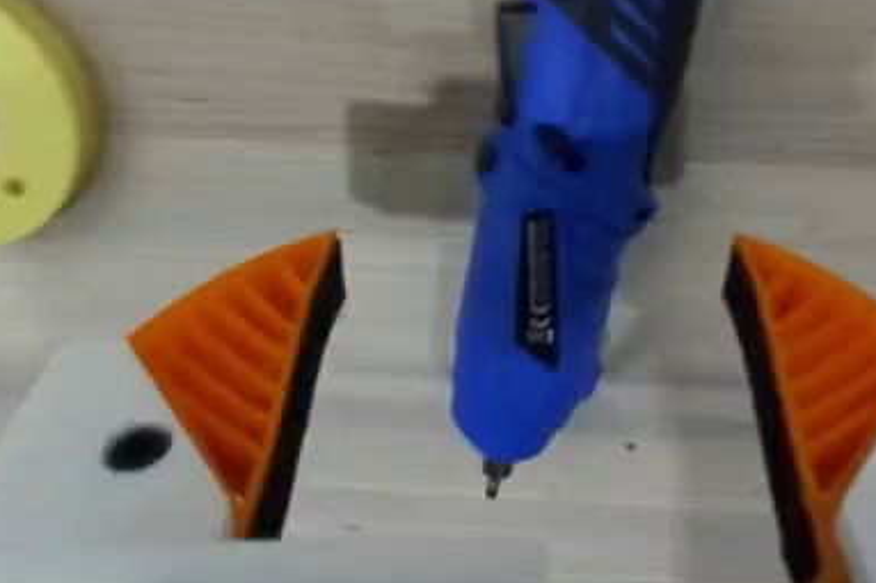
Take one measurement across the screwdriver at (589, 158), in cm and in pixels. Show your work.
True size ≈ 5.0 cm
Edges: (488, 136), (653, 173)
Size in the image = √((653 − 488)² + (173 − 136)²) = 169 px
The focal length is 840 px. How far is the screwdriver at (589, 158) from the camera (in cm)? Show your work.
Depth = focal length × true size / size in the image = 840 × 5.0 / 169 = 24.9 cm
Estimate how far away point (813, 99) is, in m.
0.269
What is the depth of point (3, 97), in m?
0.264
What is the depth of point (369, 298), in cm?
30.5
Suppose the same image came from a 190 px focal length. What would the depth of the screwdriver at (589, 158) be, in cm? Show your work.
Depth = focal length × true size / size in the image = 190 × 5.0 / 169 = 5.6 cm
